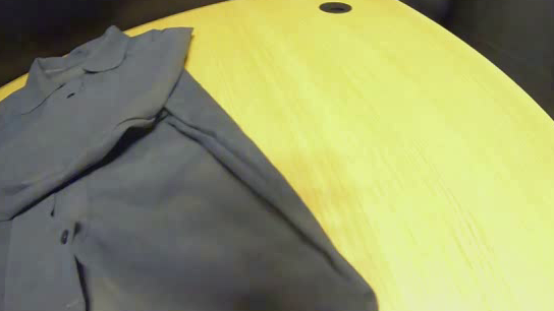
Q1. From this vantage point, how far off is the desk near (461,158) (cm)? Number only.
A1. 27.3

Q2. From this vantage point, how far off is the spot at (70,192) (cm)? Number only.
A2. 27.4

Q3. From this vantage point, how far off is the spot at (490,176) (cm)? Number only.
A3. 25.6

